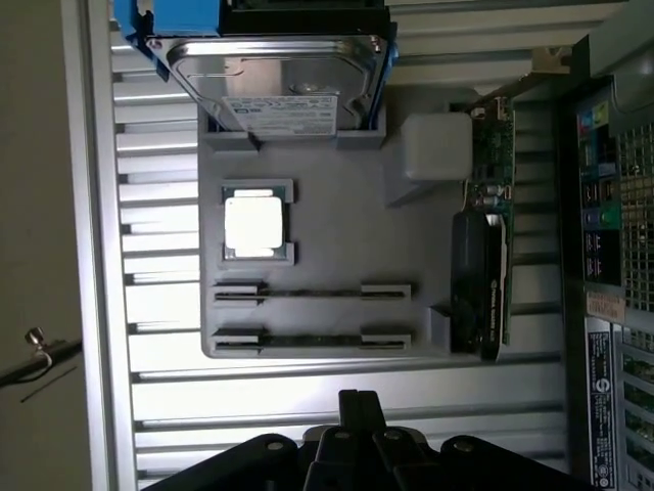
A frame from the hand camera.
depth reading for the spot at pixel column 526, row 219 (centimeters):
31.6
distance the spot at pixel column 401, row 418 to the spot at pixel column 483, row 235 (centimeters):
16.9
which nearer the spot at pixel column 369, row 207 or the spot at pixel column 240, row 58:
spot at pixel column 240, row 58
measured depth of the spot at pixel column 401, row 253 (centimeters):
30.9
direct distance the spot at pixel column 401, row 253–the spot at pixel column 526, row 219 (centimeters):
10.5
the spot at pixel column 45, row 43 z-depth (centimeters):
122.6
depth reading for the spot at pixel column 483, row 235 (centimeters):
23.8
